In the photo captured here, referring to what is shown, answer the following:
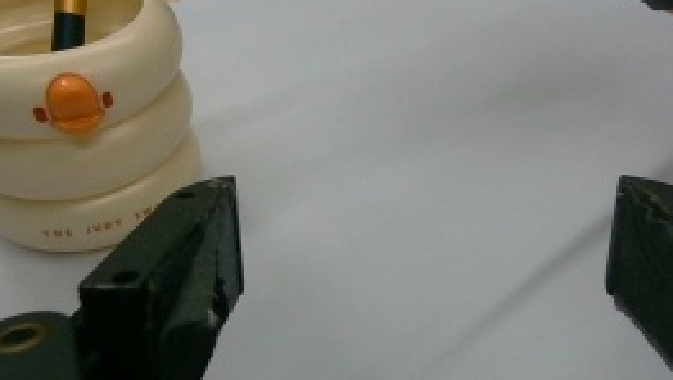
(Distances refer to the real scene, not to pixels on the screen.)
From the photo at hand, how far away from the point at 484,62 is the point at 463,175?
0.138 metres

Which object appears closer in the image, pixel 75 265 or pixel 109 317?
pixel 109 317

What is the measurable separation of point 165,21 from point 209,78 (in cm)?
14.1

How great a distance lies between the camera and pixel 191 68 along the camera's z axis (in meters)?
0.388

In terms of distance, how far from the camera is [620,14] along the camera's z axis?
1.618ft

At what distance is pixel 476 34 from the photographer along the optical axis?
1.465ft

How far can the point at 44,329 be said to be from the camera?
0.221 feet

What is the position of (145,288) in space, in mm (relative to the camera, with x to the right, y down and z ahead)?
(-23, 12, 69)

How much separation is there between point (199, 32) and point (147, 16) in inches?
8.01

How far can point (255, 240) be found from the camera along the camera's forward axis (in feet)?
0.898

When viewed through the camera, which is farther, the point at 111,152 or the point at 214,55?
the point at 214,55

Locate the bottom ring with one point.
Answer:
(88, 234)

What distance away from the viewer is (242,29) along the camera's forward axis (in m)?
0.435

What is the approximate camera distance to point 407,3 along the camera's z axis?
48.6 cm

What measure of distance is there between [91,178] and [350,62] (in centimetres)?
22.3

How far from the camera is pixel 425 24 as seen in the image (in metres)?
0.456

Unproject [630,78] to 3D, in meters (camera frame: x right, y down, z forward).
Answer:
(0.225, -0.085, 0.405)
